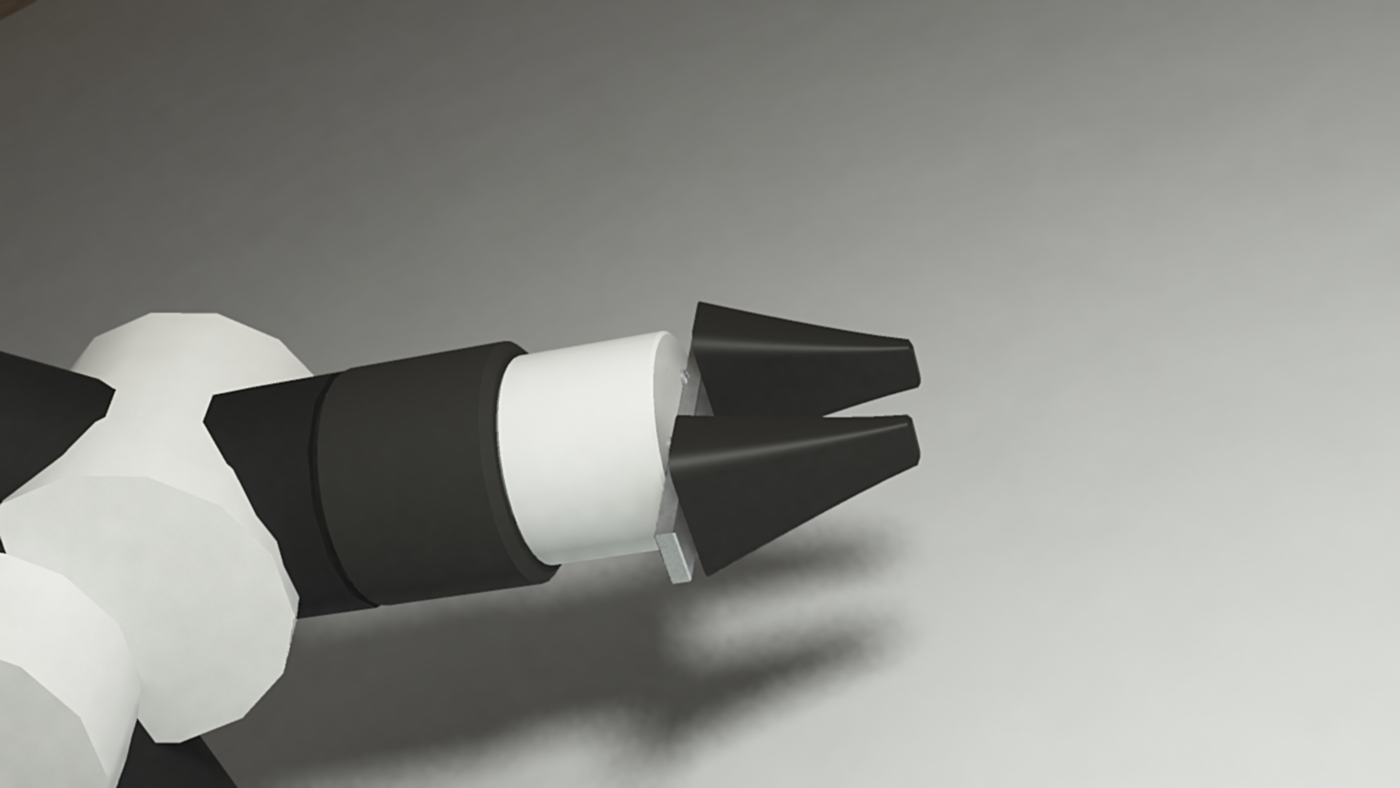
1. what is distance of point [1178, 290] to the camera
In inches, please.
About 29.2 inches.
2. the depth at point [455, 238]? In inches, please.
45.2 inches.
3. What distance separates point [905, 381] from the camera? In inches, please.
Looks like 20.8 inches.
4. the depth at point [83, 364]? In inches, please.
I'd estimate 22.8 inches.
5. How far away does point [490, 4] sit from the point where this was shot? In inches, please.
Approximately 64.1 inches.
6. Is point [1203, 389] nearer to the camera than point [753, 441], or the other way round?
point [753, 441]
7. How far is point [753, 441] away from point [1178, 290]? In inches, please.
roughly 12.5 inches
